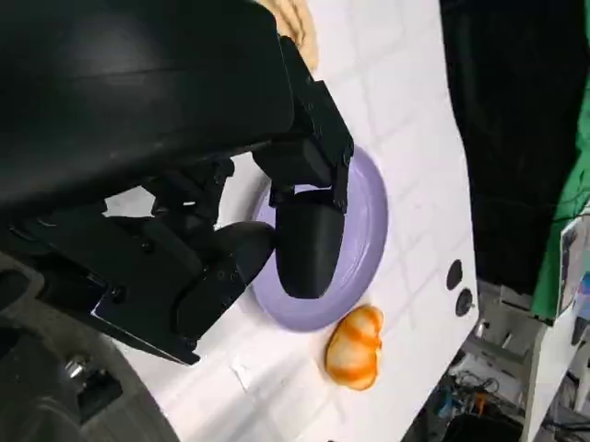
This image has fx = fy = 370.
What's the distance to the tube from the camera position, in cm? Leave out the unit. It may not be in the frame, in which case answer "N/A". N/A
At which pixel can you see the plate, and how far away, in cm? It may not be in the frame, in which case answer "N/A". (370,212), 43.6 cm
